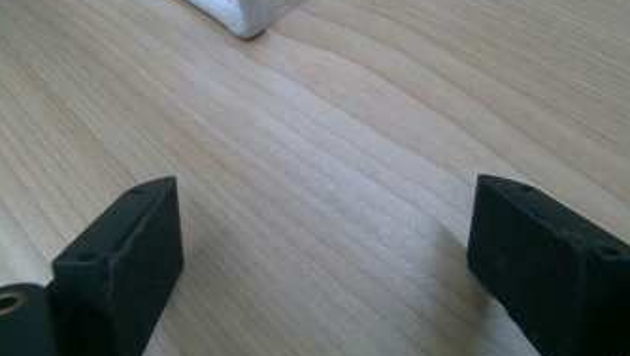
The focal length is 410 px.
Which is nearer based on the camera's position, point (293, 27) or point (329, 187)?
point (329, 187)

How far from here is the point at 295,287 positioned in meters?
0.100

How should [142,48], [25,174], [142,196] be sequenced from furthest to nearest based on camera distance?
[142,48] → [25,174] → [142,196]

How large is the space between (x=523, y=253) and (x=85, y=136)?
11.6 cm

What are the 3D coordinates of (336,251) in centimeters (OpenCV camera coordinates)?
(0.5, 1.9, 10.5)

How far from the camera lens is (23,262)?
0.099 metres

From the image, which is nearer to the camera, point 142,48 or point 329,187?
point 329,187

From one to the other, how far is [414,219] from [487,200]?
30mm

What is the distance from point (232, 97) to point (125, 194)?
57 millimetres

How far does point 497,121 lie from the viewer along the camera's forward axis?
128 mm

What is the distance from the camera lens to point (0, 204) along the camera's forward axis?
0.106 m

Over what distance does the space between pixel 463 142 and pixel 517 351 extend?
0.187 ft

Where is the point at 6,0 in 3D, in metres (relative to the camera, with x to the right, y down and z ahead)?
(-0.115, -0.066, 0.145)

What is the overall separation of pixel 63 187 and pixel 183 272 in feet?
0.143

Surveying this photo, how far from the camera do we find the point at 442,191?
11.5 cm

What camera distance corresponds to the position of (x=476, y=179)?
0.117m

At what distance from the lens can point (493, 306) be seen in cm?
10.0

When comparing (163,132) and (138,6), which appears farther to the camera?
(138,6)

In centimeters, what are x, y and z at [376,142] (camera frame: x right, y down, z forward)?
(1.8, -1.1, 12.2)

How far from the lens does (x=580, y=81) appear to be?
137 mm

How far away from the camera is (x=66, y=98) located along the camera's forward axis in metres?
0.124

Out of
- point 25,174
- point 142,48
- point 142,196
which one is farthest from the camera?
point 142,48

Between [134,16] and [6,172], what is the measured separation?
7.0 cm
